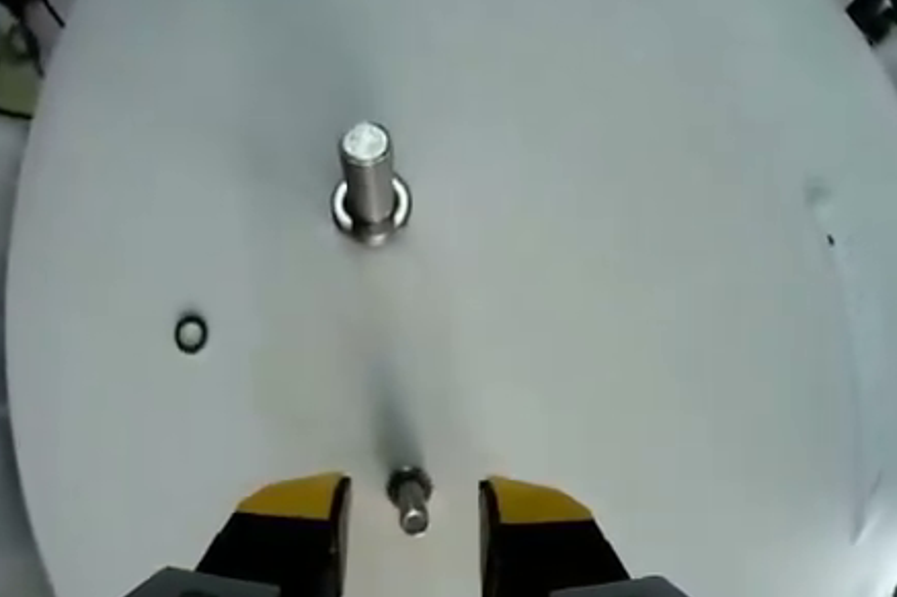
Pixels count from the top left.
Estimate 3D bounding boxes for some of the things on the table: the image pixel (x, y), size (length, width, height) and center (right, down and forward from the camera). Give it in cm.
large metal bolt: [370, 202]; [3.3, 2.4, 6.7]; [-3.1, -4.1, 17.0] cm

